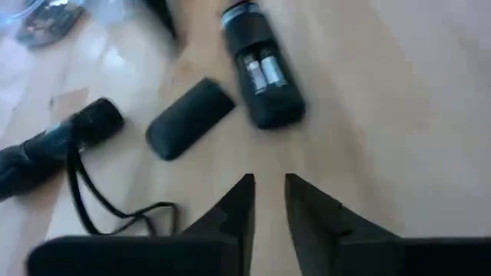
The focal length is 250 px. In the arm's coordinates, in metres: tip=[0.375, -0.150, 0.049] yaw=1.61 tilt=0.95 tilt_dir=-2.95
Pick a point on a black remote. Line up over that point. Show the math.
Black remote: at (261, 73)
Spot straight below the gripper: (280, 213)
Error right in the image ≈ -0.005 m
Error up in the image ≈ 0.097 m
Image right, in the arm's axes = (cos(yaw), sin(yaw)) = (cos(1.61), sin(1.61)) = (-0.039, 0.999)
Image up, in the arm's axes = (-sin(yaw), cos(yaw)) = (-0.999, -0.039)
Move = error right * image right + error up * image up = -0.005 * (-0.039, 0.999) + 0.097 * (-0.999, -0.039) = (-0.097, -0.009) m
Target = tip + move = (0.375, -0.150) + (-0.097, -0.009) = (0.278, -0.159) m
Distance to move = sqrt((-0.097)^2 + (-0.009)^2) = 0.097 m
Lined up to begin with (within 0.02 m)? 0.097 >= 0.02, so no
